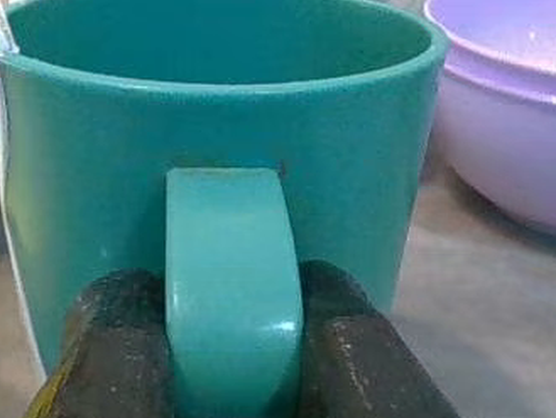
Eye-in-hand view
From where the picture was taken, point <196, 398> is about 71 millimeters away.
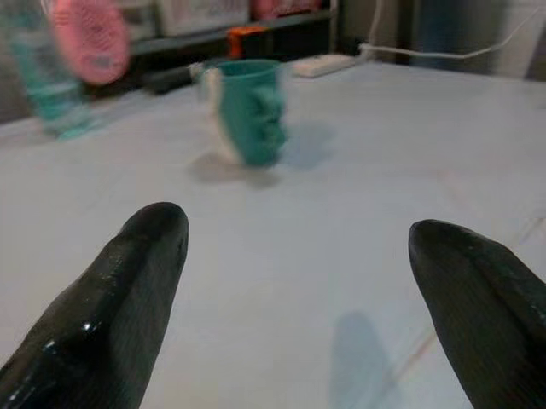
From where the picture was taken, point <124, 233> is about 77 millimeters away.
